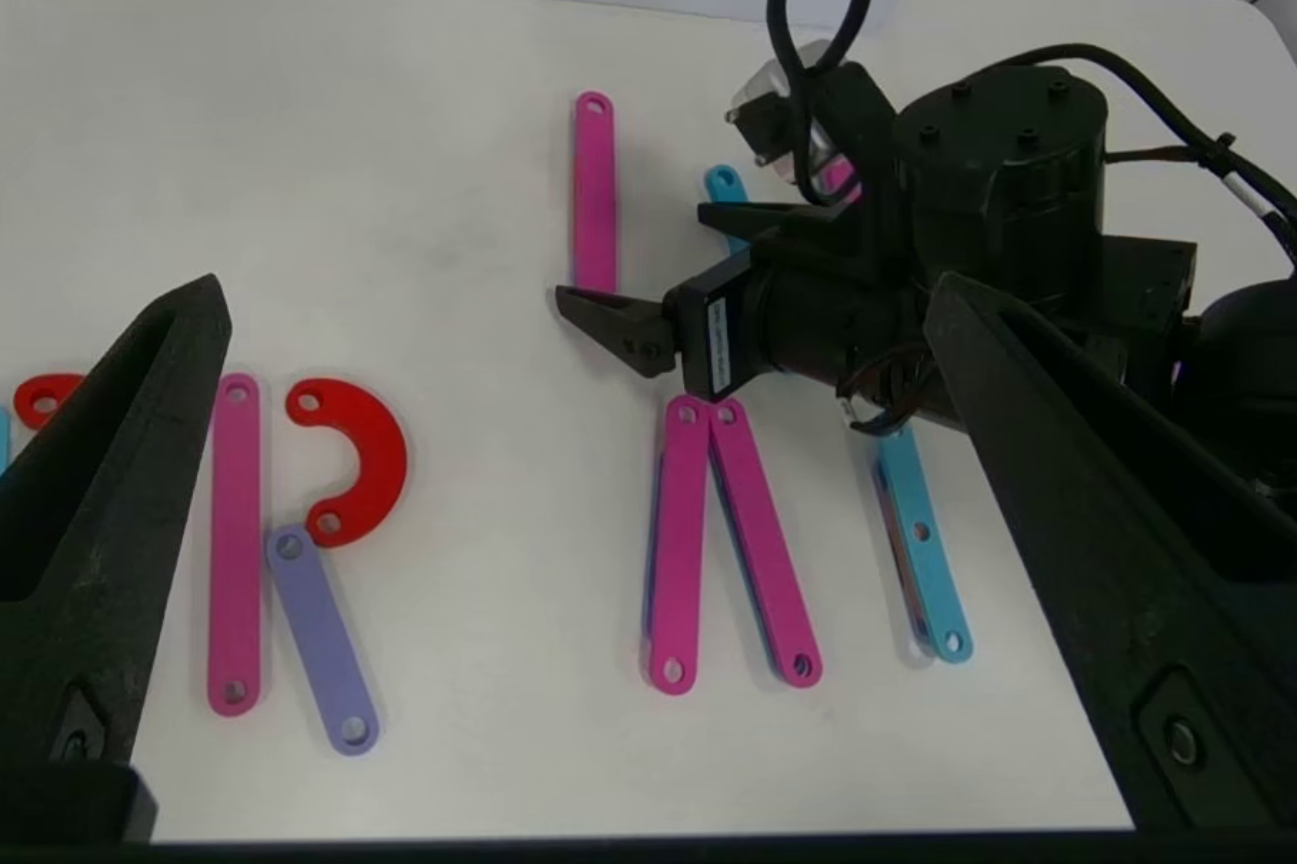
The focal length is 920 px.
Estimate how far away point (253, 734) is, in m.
0.33
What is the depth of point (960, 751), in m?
0.40
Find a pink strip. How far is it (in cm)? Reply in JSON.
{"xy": [234, 597], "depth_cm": 33.7}
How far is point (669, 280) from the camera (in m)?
0.46
